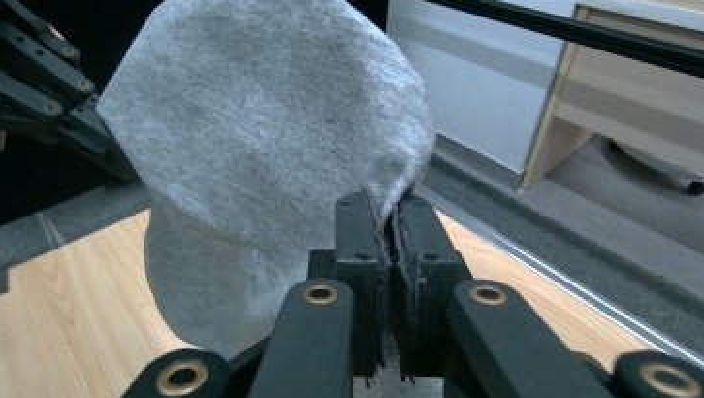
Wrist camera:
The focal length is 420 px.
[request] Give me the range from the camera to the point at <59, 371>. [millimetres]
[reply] 431mm
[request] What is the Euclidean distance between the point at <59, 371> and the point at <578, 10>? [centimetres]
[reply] 139.4cm
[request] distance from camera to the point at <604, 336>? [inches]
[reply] 18.5in
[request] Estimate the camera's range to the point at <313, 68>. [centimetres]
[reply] 14.5cm
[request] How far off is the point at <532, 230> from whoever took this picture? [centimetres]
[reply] 143.6cm
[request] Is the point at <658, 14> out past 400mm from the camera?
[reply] yes
